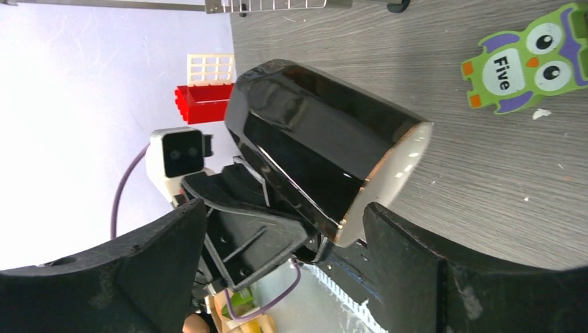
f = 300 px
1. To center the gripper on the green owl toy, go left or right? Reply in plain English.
Compared with the jaws, the green owl toy is off to the right.
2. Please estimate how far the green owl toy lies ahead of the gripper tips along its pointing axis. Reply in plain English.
For the fingertips to be even with the green owl toy, the arm must advance 0.09 m.
